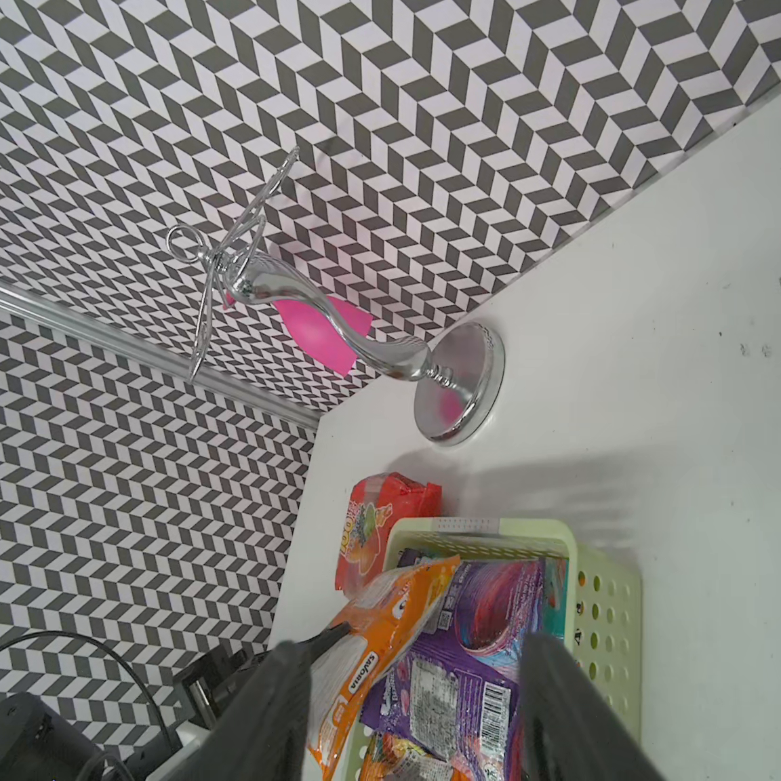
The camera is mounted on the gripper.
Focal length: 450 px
How far ahead of the fingertips, in the direction they point, is the purple packet at (x=448, y=679)?
12.8cm
Looking at the gripper, is the pale yellow-green basket at (x=610, y=601) off to its left or its right?
right
How far ahead of your fingertips is the chrome stand at (x=457, y=383), counting only the way the gripper faces?
40.2cm
How much approach distance remains between the fingertips and the pale yellow-green basket at (x=610, y=601)?
13.3cm
How much left-right adjustment before the fingers are lined up with the purple packet at (x=448, y=679)?
right: 4.5cm
